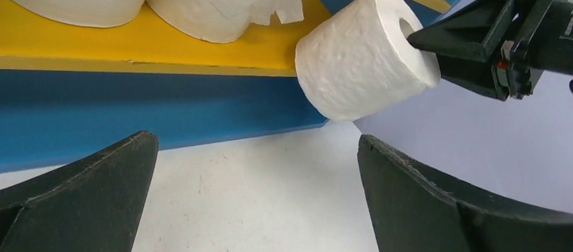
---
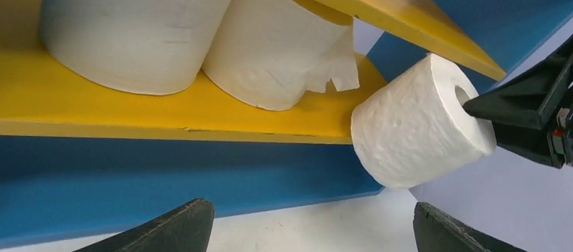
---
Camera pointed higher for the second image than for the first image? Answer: Yes.
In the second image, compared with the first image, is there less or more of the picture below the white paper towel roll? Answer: Less.
